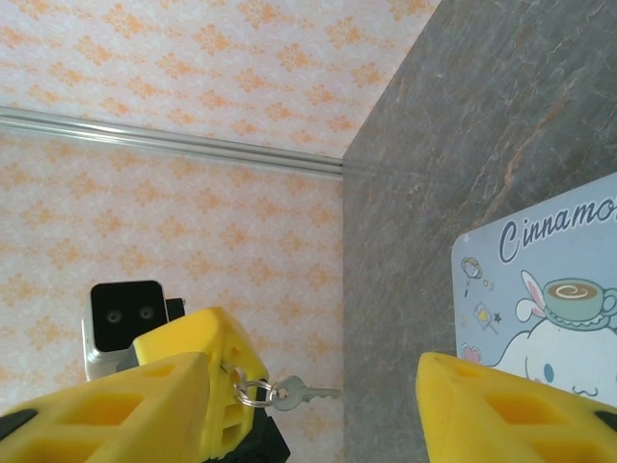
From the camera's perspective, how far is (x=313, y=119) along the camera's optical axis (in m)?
0.735

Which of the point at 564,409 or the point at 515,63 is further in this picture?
the point at 515,63

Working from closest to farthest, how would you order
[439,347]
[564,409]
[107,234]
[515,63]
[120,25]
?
[564,409] → [515,63] → [439,347] → [120,25] → [107,234]

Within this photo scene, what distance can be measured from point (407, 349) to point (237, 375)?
0.348 metres

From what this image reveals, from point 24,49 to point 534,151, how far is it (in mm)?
730

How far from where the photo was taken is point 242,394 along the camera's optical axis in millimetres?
158

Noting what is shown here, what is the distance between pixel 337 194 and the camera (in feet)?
2.890

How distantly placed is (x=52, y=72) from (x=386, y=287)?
65.8 cm

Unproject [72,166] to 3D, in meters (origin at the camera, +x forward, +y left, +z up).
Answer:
(0.749, 0.480, 0.124)

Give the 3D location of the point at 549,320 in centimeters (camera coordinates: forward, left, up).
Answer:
(17.9, -11.3, -4.4)

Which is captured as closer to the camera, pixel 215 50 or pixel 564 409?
pixel 564 409

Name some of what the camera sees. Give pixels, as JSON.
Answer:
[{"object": "small silver key", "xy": [301, 393]}]

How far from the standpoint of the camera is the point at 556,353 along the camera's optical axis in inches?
6.82

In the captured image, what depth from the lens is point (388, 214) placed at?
1.830ft

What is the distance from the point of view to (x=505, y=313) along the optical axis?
0.679 feet

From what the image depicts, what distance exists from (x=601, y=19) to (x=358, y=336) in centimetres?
50.4

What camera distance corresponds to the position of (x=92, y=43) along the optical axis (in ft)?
1.890

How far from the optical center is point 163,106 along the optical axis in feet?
2.350
